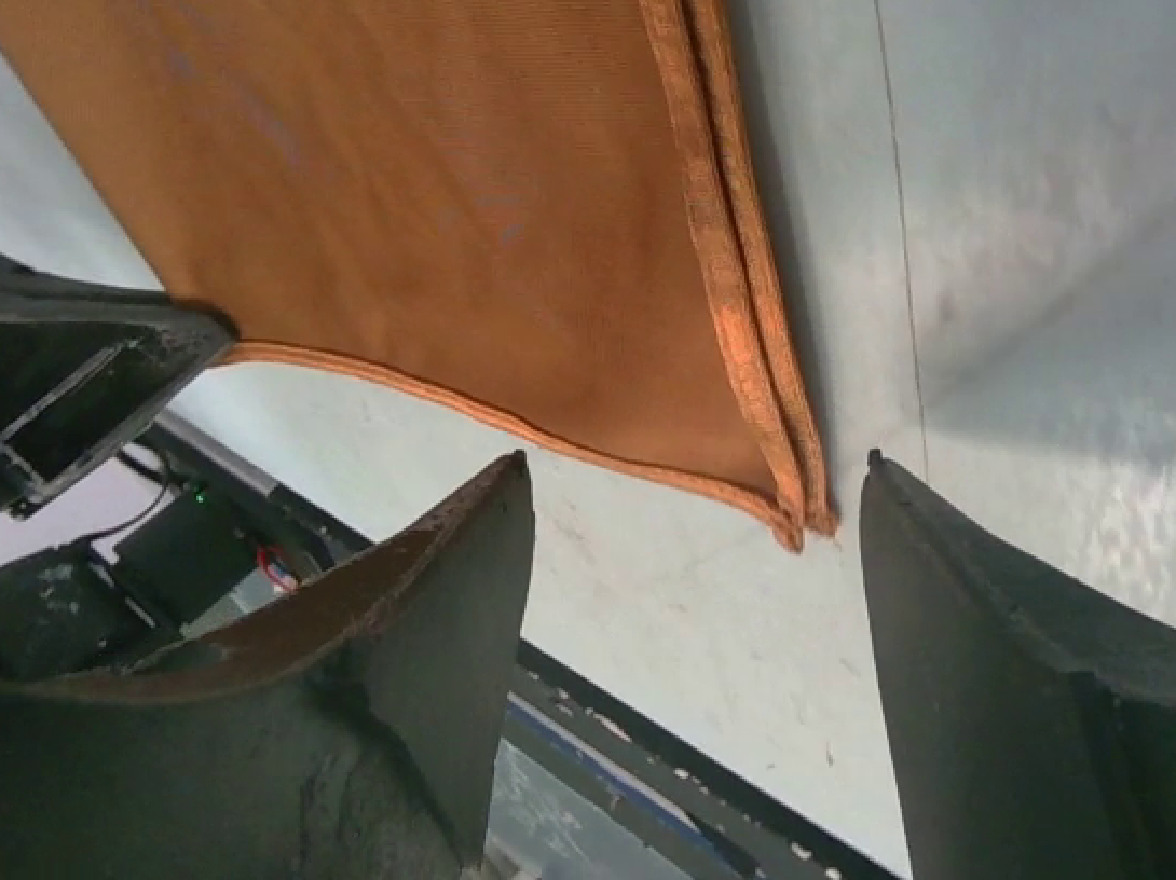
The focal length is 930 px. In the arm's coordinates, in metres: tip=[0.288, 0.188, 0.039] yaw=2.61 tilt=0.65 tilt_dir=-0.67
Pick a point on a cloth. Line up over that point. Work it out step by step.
Cloth: pixel (363, 48)
Where the gripper would land: (761, 397)
Error right in the picture ≈ -0.092 m
Error up in the picture ≈ 0.035 m
Picture right, in the arm's axes = (cos(yaw), sin(yaw)) = (cos(2.61), sin(2.61)) = (-0.862, 0.507)
Picture up, in the arm's axes = (-sin(yaw), cos(yaw)) = (-0.507, -0.862)
Move = error right × picture right + error up × picture up = -0.092 × (-0.862, 0.507) + 0.035 × (-0.507, -0.862) = (0.062, -0.077) m
New position = tip + move = (0.288, 0.188) + (0.062, -0.077) = (0.350, 0.111) m
Length of the move = √(0.062² + (-0.077)²) = 0.099 m
Lined up already (within 0.02 m)? 0.099 ≥ 0.02, so no
